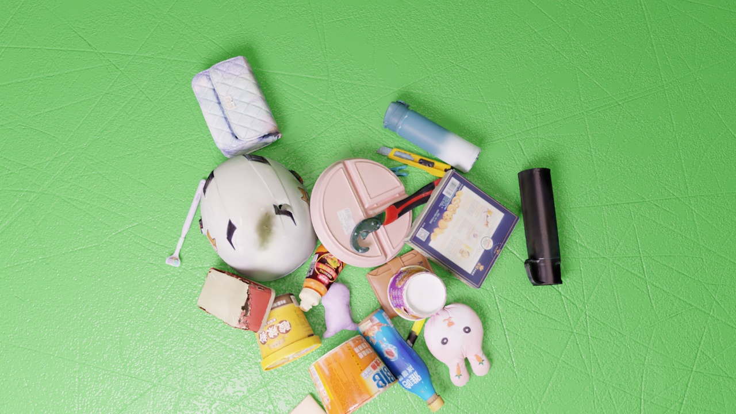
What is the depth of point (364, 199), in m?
1.054
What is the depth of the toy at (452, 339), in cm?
105.8
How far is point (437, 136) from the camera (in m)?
1.098
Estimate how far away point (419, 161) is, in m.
1.137
